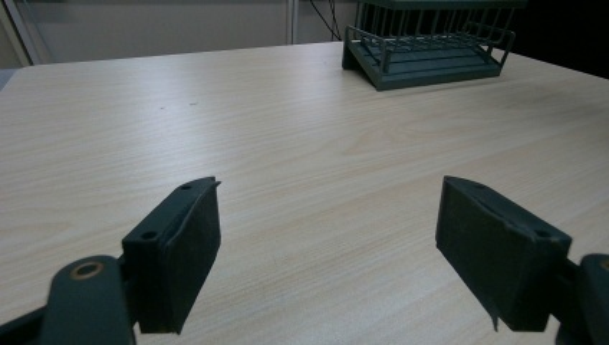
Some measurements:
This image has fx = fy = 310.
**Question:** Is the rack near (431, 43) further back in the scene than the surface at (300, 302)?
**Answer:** yes

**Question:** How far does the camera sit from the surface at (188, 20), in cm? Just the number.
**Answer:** 150.4

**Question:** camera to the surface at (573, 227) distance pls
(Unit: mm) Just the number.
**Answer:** 216

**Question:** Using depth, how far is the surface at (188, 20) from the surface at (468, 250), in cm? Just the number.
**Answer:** 172.1

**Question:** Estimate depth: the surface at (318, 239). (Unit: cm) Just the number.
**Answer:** 19.4

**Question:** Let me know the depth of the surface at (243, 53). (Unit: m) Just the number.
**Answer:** 0.525

